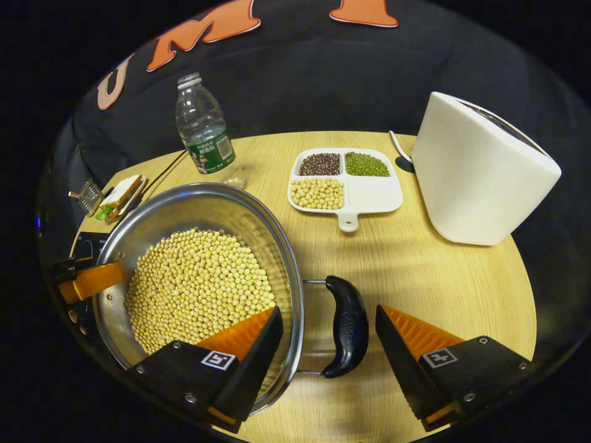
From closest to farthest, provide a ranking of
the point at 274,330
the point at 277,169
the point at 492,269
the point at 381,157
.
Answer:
1. the point at 274,330
2. the point at 492,269
3. the point at 381,157
4. the point at 277,169

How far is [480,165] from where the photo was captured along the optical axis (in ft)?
0.340

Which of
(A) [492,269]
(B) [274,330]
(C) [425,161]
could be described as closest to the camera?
(B) [274,330]

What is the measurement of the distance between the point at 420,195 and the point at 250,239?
0.233m

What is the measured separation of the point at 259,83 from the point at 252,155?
221 mm

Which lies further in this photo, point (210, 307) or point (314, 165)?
point (314, 165)

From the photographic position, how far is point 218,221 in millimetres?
214

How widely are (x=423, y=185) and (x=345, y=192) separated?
0.113m

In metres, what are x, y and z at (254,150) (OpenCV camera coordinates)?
(-0.090, -0.167, 0.386)

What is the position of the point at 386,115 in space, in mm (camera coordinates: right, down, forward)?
(217, -311, 400)

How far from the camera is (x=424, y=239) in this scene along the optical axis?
0.192m

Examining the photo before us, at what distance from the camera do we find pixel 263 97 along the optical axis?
1.290ft

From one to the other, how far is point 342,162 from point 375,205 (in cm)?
10.8

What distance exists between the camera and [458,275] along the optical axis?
154 mm

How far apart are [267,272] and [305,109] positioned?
17.40 inches

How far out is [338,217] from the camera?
0.211 meters

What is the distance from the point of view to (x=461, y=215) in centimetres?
14.6

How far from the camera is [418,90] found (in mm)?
306

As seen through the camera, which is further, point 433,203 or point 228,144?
point 228,144

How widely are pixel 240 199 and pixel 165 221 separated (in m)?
0.128

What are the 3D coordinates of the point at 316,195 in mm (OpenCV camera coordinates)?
(24, -34, 232)

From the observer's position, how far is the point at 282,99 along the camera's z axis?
399mm
